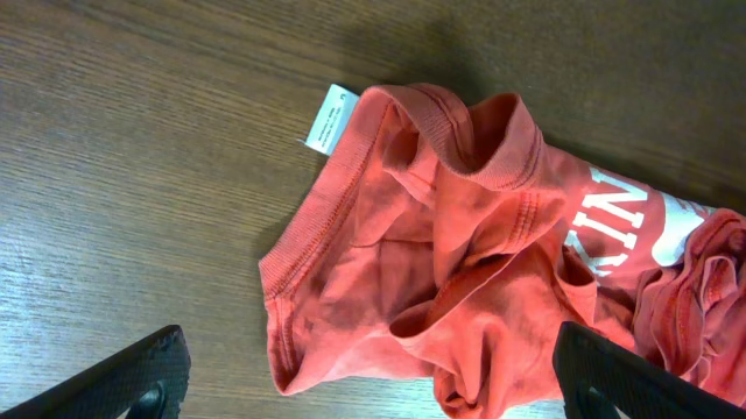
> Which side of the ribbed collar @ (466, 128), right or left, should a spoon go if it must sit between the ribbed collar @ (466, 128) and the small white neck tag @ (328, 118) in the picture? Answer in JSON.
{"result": "left"}
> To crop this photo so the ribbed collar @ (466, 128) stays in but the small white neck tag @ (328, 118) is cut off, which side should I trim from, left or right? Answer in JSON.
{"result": "left"}
